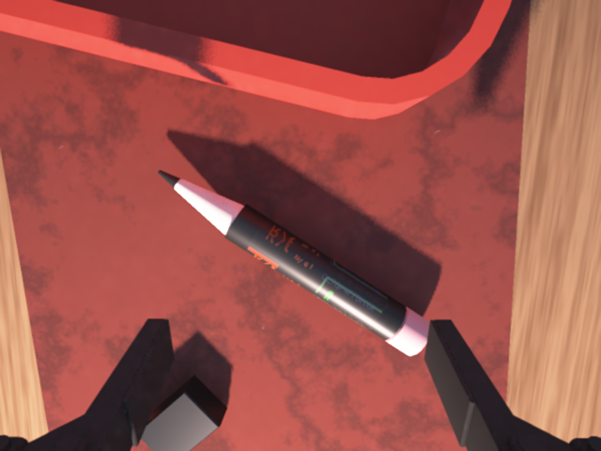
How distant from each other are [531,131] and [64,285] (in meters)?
0.22

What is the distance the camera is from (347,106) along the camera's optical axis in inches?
5.31

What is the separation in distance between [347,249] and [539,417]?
0.12 m

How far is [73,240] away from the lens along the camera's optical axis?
0.19m

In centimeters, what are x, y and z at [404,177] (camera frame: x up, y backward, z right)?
(2.1, -17.3, 4.5)

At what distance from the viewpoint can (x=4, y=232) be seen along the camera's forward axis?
0.631ft

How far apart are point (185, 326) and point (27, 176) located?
0.10 meters

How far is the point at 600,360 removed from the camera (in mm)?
182

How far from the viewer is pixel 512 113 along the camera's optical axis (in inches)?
6.52

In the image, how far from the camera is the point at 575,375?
0.18m

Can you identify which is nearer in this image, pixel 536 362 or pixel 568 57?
pixel 568 57

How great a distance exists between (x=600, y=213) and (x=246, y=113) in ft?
0.52

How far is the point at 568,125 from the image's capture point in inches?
6.50

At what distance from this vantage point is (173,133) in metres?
0.18

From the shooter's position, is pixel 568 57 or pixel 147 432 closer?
pixel 568 57

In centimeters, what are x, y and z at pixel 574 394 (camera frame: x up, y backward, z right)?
(-7.8, -18.6, 12.7)
